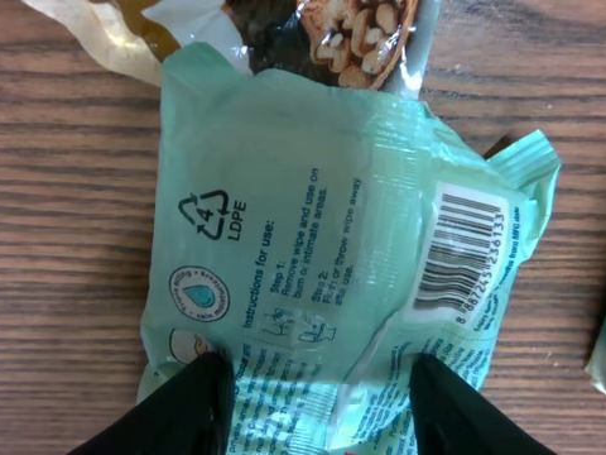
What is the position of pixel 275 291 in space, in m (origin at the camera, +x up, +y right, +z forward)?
(-0.012, -0.005, 0.079)

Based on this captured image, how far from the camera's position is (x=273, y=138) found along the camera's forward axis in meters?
0.074

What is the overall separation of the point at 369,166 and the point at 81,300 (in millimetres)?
85

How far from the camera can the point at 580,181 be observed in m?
0.095

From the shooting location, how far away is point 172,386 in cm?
7.5

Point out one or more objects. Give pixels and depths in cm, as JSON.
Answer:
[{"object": "mint-green wipes packet", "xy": [292, 240], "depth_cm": 7.6}]

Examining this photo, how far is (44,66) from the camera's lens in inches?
3.65

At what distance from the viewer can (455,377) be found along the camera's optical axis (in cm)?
7.8

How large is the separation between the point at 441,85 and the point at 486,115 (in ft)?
0.042

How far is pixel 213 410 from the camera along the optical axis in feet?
0.270

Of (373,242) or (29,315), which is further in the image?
(29,315)

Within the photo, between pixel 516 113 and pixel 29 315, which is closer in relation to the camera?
pixel 516 113

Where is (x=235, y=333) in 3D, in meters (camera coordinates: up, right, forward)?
(-0.021, -0.014, 0.083)

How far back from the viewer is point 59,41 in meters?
0.091

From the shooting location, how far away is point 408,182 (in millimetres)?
74

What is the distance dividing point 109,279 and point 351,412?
0.069 m

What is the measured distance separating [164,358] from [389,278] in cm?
5.3
